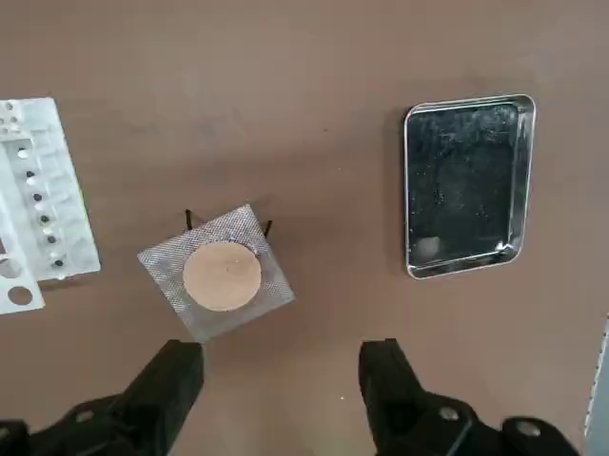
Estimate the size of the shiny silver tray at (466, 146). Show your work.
Real size ~ 26.2 cm
Edge pixels: (469, 99), (471, 268)
Apparent size = sqrt((471 - 469)**2 + (268 - 99)**2) = 169 px
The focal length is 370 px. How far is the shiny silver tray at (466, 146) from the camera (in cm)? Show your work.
Depth = focal length * real size / apparent size = 370 * 26.2 / 169 = 57.4 cm
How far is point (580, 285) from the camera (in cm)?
67.2
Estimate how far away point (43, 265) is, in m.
0.465
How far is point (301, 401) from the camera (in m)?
0.626
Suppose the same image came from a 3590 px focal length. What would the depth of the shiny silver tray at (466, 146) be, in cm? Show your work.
Depth = focal length * real size / apparent size = 3590 * 26.2 / 169 = 556.6 cm
